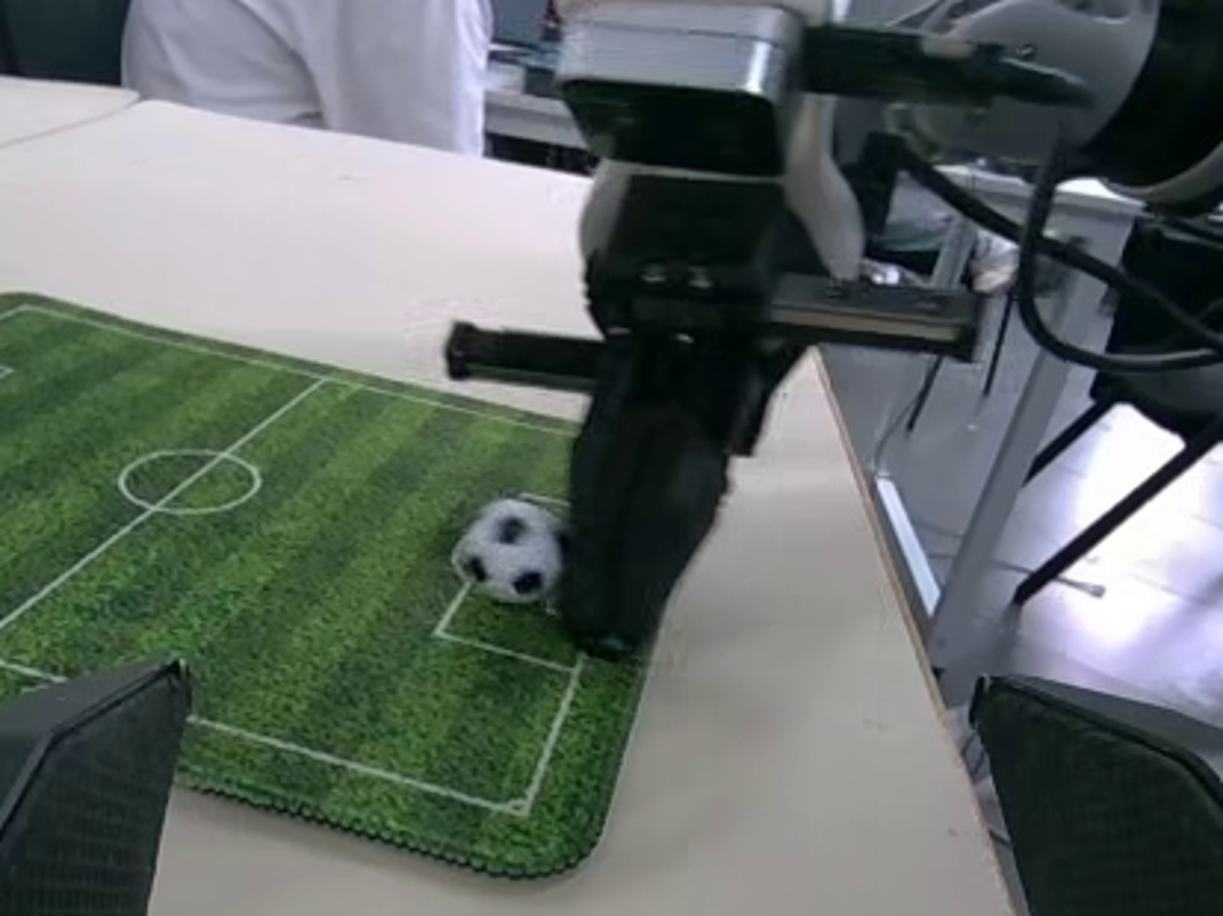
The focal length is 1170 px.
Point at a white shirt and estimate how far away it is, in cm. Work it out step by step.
Position in the image: (305, 25)
Endpoints: (126, 21), (489, 39)
Size in the image = sqrt((489 - 126)^2 + (39 - 21)^2) = 363 px
Real size: about 30.4 cm
Distance = focal length * real size / size in the image = 1170 * 30.4 / 363 = 98.0 cm
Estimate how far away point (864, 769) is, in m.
0.252
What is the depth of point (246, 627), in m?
0.249
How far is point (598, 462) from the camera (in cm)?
25.3
